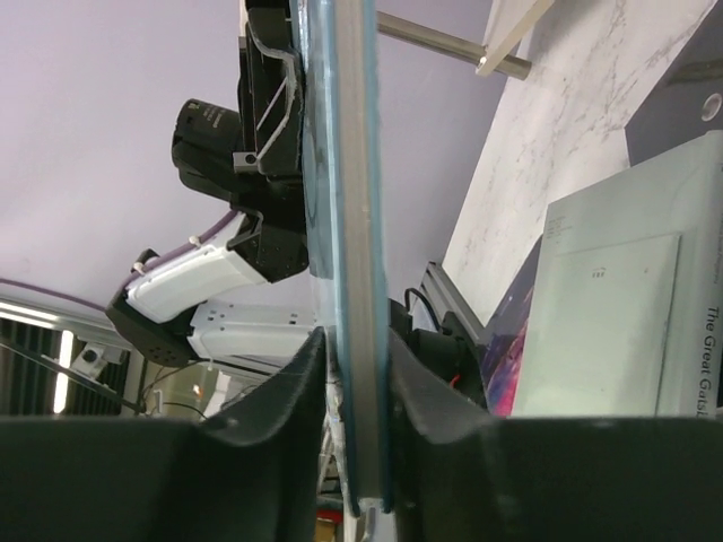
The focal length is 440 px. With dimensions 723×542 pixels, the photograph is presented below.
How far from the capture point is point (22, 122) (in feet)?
2.410

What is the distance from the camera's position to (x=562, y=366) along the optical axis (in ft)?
0.915

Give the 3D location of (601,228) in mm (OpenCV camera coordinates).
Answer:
(151, -27, 273)

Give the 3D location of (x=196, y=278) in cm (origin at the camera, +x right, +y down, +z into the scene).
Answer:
(-16.5, 0.6, 44.4)

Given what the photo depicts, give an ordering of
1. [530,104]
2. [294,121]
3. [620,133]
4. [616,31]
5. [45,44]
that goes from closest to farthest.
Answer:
[294,121] → [620,133] → [616,31] → [530,104] → [45,44]

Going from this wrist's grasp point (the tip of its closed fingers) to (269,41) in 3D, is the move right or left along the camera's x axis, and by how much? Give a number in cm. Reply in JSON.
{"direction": "left", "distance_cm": 4.8}

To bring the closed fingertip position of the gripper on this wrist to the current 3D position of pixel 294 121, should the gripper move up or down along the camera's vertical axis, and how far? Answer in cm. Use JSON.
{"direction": "up", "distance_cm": 9.0}

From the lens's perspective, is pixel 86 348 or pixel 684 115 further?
pixel 86 348

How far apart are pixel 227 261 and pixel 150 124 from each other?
470 mm

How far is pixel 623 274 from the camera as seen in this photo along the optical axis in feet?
0.799

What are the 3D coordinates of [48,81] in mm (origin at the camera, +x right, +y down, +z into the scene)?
(-509, -311, 714)

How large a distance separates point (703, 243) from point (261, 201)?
293mm

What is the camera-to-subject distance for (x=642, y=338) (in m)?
0.219

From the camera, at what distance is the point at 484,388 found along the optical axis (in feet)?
1.430

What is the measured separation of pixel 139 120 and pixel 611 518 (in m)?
0.855

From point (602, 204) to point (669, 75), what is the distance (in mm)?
94

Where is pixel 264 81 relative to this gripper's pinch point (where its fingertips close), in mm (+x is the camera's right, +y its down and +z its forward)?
(-52, -129, 102)

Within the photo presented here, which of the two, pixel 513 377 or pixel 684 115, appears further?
pixel 513 377

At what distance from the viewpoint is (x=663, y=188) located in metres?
0.229

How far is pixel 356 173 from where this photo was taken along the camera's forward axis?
0.311 feet

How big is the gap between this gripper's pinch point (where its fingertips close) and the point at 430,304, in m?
0.612

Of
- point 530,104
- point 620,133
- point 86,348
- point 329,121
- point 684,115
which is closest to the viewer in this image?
point 329,121

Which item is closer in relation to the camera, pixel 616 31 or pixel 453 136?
pixel 616 31

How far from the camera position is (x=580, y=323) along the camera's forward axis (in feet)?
0.889

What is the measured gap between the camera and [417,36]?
578mm

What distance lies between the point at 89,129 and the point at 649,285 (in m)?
0.835

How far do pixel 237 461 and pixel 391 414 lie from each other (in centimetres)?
5.8
